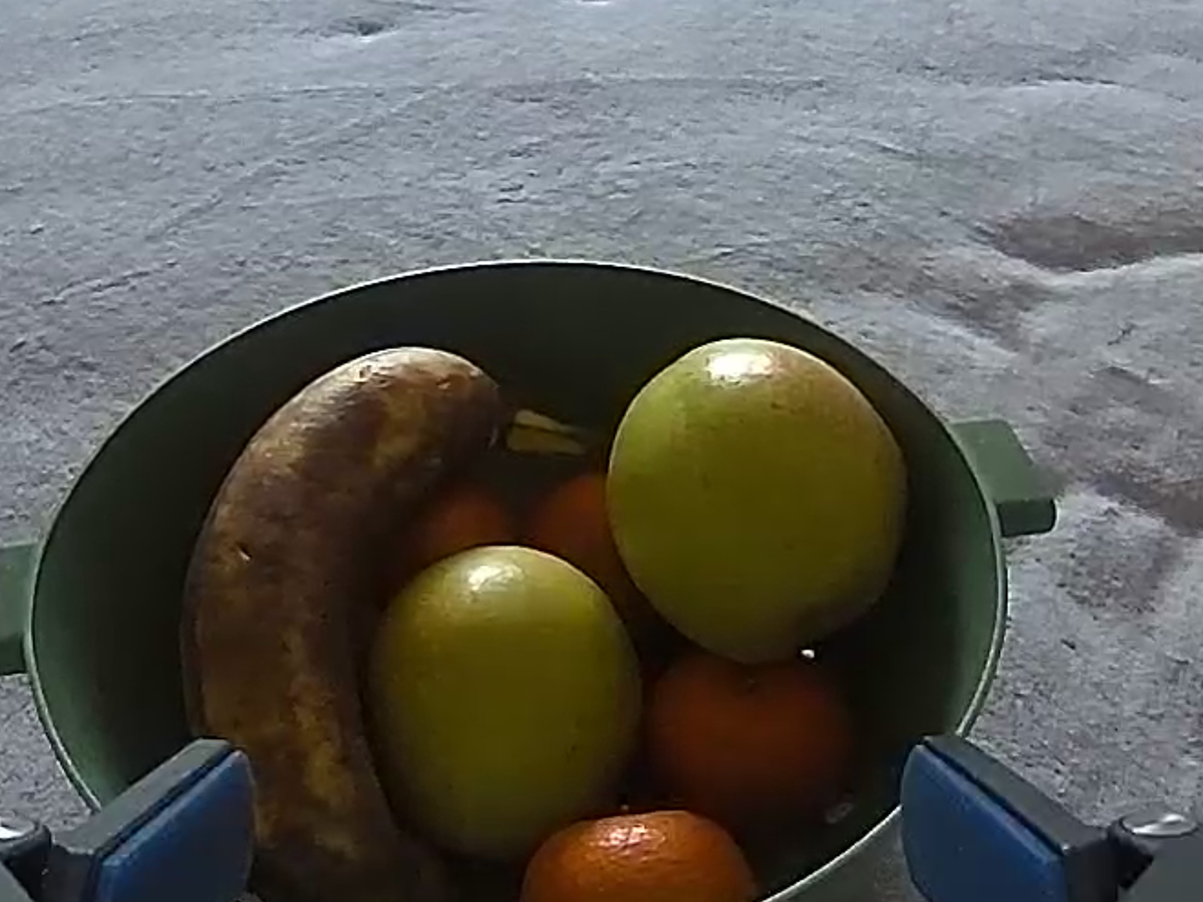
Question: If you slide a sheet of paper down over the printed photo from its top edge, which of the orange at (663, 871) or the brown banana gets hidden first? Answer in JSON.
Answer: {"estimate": "the brown banana"}

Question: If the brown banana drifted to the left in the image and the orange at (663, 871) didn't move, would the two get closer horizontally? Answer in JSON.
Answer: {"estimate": "no"}

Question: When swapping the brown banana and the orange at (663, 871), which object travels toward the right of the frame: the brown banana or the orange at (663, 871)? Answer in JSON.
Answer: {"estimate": "the brown banana"}

